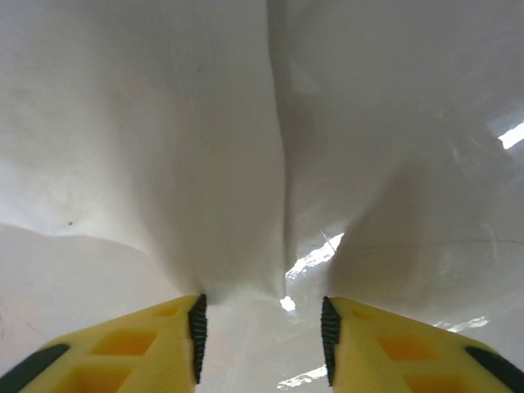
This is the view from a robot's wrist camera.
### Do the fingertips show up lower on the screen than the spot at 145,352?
no

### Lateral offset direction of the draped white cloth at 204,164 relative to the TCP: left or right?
left

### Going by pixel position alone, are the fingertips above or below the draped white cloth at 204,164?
below

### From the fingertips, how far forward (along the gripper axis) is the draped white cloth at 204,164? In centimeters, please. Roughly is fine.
1 centimeter

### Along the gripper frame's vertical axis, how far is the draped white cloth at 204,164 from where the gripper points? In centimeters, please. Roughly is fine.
up 4 centimeters

